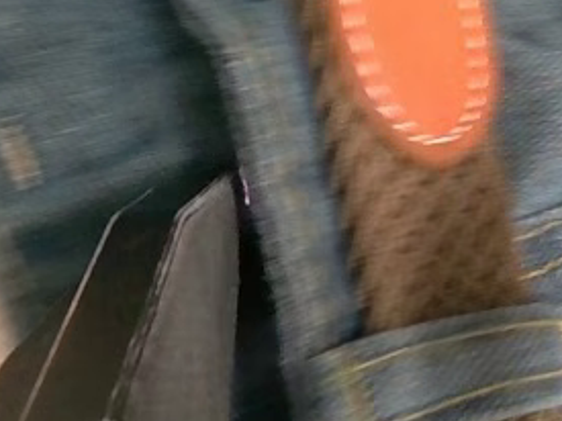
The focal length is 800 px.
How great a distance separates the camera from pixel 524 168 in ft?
0.40

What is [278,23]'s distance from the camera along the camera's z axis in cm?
10.3

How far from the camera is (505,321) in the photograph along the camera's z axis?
0.322 ft

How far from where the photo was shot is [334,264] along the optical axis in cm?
9.7

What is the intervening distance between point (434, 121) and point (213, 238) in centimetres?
3.3

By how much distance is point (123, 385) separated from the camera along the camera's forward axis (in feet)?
0.21

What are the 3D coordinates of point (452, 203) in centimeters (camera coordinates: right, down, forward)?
(2.3, -0.1, 10.4)

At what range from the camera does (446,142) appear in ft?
0.34

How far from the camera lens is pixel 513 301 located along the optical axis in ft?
0.34

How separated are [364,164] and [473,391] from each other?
0.03 meters

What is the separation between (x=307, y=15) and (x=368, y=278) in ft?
0.11

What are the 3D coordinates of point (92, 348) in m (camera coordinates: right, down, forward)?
(-0.015, 0.011, 0.068)

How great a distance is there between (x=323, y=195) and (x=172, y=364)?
32 mm

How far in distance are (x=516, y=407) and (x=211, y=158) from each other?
0.05 meters

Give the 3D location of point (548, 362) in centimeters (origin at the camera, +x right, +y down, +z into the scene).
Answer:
(3.4, 1.9, 9.8)

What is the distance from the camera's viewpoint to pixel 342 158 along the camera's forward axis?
9.9 cm

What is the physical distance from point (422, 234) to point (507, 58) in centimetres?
4.2

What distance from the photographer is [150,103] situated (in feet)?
0.35
